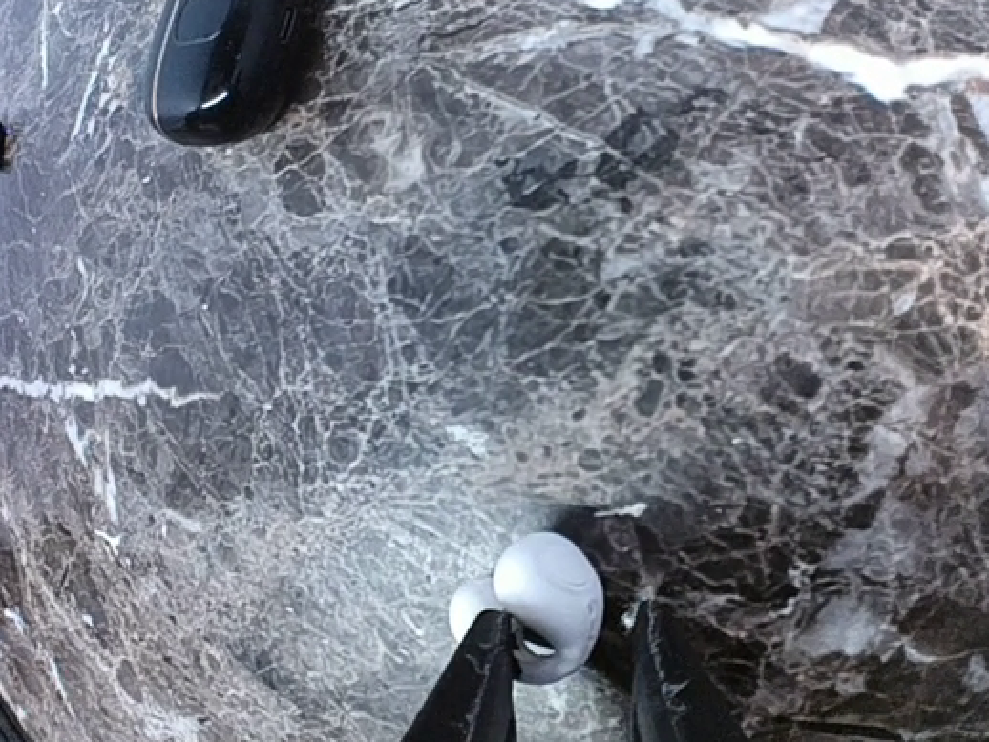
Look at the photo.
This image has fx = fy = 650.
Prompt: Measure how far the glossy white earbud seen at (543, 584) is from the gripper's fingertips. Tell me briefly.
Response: The glossy white earbud seen at (543, 584) lies roughly 11 mm from the fingertips.

